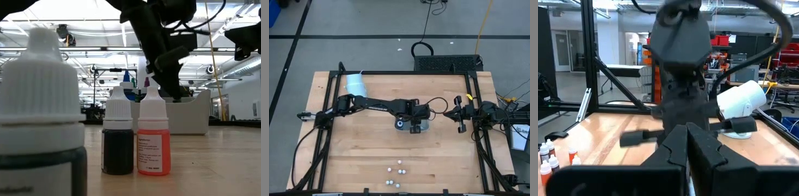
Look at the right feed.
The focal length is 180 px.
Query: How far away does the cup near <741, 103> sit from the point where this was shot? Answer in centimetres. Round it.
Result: 54 centimetres
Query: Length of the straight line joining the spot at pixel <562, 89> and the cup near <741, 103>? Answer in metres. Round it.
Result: 3.83 metres
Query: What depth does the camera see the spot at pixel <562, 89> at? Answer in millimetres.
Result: 3552 millimetres
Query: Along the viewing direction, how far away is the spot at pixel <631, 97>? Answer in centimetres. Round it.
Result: 75 centimetres
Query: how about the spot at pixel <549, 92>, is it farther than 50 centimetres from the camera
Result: Yes
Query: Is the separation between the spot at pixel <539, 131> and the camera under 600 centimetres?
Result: Yes
